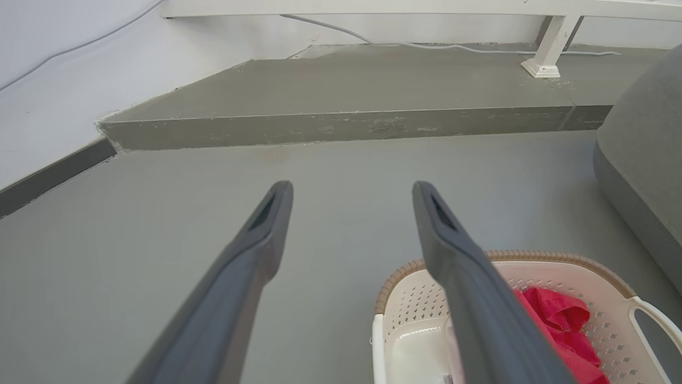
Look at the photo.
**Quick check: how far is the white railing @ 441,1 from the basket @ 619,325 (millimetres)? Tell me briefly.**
About 596 millimetres apart.

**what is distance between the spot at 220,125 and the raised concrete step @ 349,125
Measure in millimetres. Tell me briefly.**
Somewhere around 264 millimetres.

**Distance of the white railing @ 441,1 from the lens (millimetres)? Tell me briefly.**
Maybe 573 millimetres.

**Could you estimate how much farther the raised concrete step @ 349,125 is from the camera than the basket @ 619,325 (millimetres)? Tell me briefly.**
Approximately 321 millimetres.

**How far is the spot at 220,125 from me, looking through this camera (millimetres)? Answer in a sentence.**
I'd say 602 millimetres.

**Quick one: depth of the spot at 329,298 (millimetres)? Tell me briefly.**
Depth: 447 millimetres.

